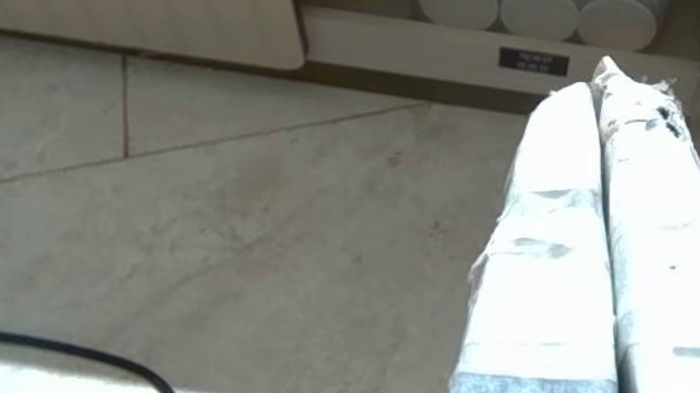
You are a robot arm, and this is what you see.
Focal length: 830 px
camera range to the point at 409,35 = 84.0 cm
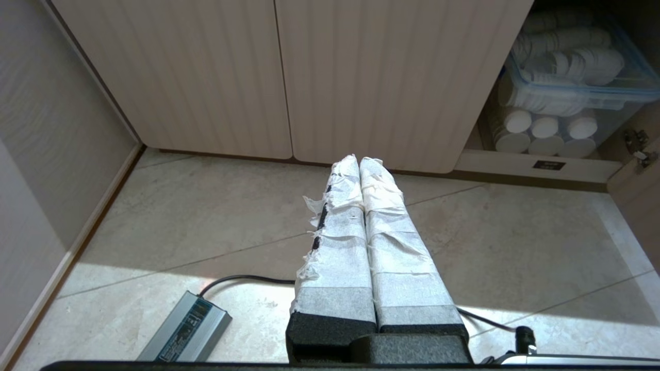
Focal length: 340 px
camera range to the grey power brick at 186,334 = 66.1 cm
